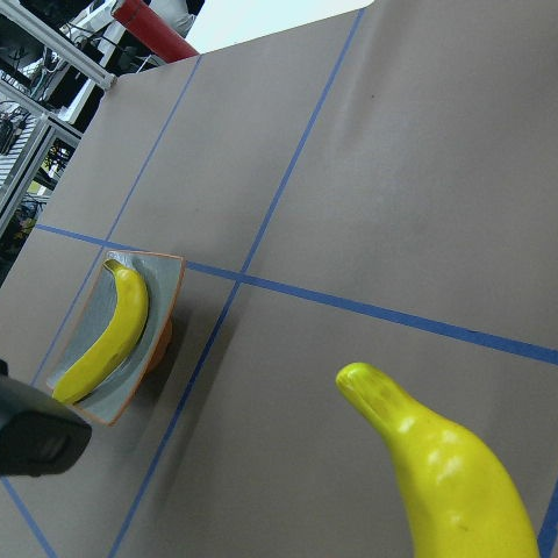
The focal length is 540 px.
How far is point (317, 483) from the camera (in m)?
0.457
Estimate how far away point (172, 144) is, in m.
0.933
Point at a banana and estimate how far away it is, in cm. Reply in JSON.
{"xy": [114, 345], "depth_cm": 64.6}
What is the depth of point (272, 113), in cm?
75.8
